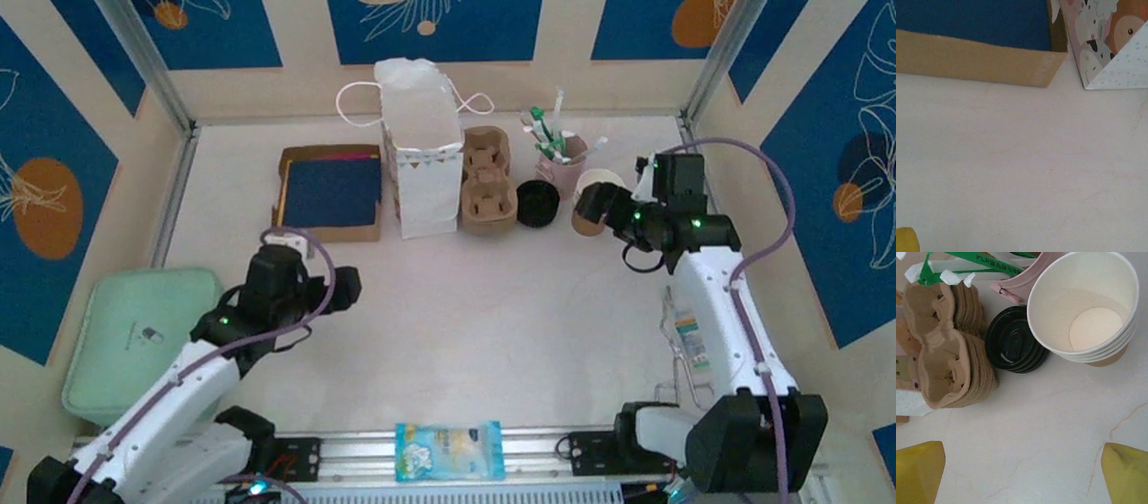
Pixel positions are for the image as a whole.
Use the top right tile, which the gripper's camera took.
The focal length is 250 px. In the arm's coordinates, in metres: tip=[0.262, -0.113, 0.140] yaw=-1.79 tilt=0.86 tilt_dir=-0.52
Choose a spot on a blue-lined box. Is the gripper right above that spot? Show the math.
Blue-lined box: pixel (946, 56)
Going straight down, the gripper lands at: (988, 240)
Error right in the image ~ -0.049 m
Error up in the image ~ 0.148 m
Image right, in the arm's axes = (cos(yaw), sin(yaw)) = (cos(-1.79), sin(-1.79)) = (-0.217, -0.976)
Image up, in the arm's axes = (-sin(yaw), cos(yaw)) = (0.976, -0.217)
Move = error right * image right + error up * image up = -0.049 * (-0.217, -0.976) + 0.148 * (0.976, -0.217) = (0.155, 0.016) m
Target = tip + move = (0.262, -0.113) + (0.155, 0.016) = (0.417, -0.097) m
Distance to move = sqrt(0.155**2 + 0.016**2) = 0.156 m
Lined up (within 0.02 m)? 0.156 >= 0.02, so no
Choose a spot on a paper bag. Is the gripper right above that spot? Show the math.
Paper bag: pixel (1144, 43)
Going straight down, the gripper lands at: (988, 240)
Error right in the image ~ 0.120 m
Error up in the image ~ 0.166 m
Image right, in the arm's axes = (cos(yaw), sin(yaw)) = (cos(-1.79), sin(-1.79)) = (-0.217, -0.976)
Image up, in the arm's axes = (-sin(yaw), cos(yaw)) = (0.976, -0.217)
Move = error right * image right + error up * image up = 0.120 * (-0.217, -0.976) + 0.166 * (0.976, -0.217) = (0.136, -0.153) m
Target = tip + move = (0.262, -0.113) + (0.136, -0.153) = (0.398, -0.266) m
Distance to move = sqrt(0.136**2 + (-0.153)**2) = 0.205 m
Lined up (within 0.02 m)? 0.205 >= 0.02, so no
